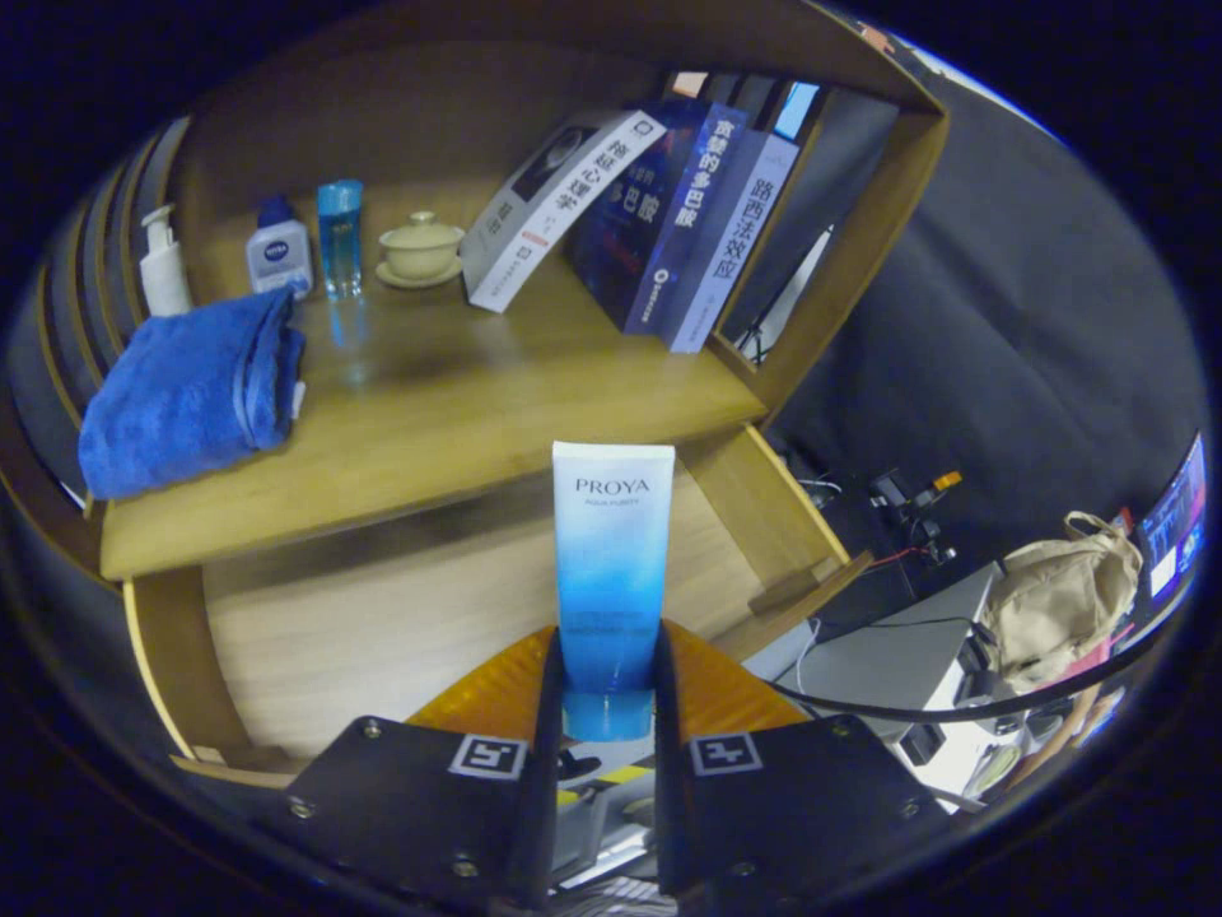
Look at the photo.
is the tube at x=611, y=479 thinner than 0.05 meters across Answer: yes
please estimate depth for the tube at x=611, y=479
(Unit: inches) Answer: 4.7 inches
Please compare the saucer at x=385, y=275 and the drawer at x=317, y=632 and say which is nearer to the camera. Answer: the drawer
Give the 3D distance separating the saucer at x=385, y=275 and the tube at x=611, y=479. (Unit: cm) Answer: 36.2 centimeters
